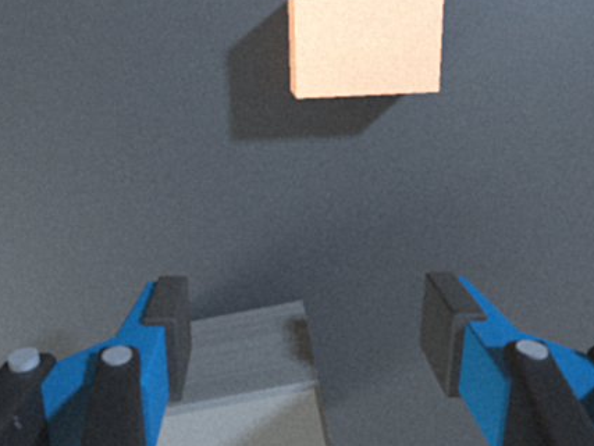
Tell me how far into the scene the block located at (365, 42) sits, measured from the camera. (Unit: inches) Looks like 5.1 in.
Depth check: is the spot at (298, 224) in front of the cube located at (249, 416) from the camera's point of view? No.
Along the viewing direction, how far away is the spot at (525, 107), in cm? 15.6 cm or so.
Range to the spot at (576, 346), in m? It's about 0.184 m away.
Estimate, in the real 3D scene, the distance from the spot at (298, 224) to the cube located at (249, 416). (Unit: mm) The distance is about 56 mm.
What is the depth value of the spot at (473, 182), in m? I'd say 0.162 m.
